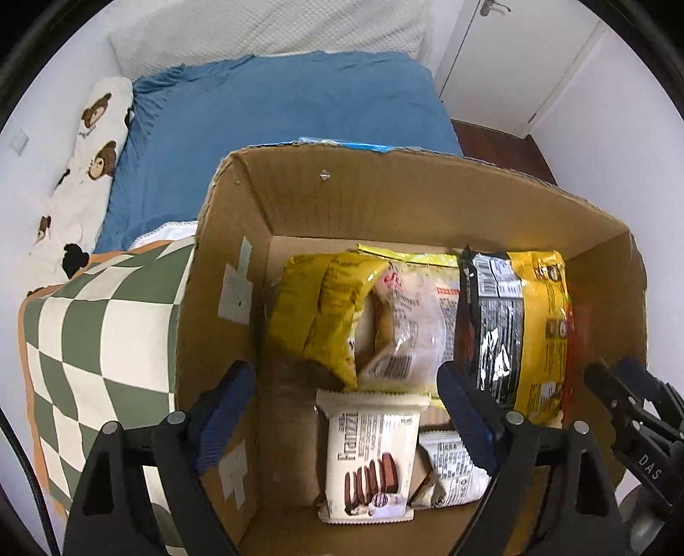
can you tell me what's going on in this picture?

a robot's black grippers are reaching over an open box of packaged snacks, with a bed and a white door in the background.

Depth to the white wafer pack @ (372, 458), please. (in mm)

147 millimetres

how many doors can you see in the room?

there's one door.

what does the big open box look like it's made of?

brown cardboard

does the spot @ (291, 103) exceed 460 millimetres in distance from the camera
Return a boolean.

true

